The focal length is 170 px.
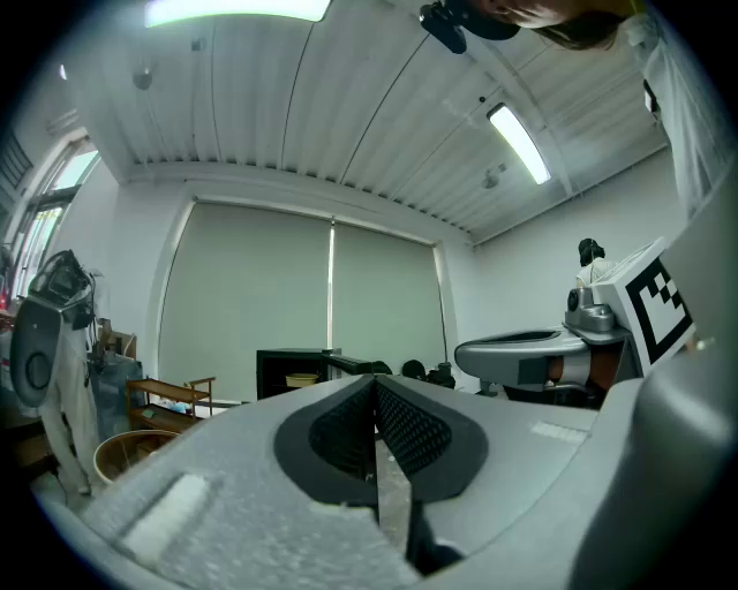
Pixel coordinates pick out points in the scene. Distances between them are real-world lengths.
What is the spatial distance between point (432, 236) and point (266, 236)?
2359mm

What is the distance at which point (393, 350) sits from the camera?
6.860 feet

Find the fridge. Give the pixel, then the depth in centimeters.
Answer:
(293, 371), 82.5 centimeters

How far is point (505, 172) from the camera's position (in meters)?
1.595

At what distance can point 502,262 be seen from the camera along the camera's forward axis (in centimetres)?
261.7

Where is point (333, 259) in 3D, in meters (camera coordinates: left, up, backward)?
(0.437, 0.378, -2.009)

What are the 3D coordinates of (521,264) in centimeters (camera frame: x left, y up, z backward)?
(-247.4, 44.8, -230.9)

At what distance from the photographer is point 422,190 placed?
208.6cm

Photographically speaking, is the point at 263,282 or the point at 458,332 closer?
the point at 263,282

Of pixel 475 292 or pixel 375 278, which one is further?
pixel 475 292

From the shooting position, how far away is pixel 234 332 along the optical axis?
138.9 cm

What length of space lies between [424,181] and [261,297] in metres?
2.330

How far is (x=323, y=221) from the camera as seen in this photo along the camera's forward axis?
206.3cm

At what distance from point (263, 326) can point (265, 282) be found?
0.445 metres

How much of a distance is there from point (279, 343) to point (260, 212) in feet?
4.933

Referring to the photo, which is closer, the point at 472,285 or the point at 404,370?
the point at 404,370

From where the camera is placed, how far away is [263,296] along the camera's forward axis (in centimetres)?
158.4

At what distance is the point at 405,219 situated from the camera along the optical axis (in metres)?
2.358
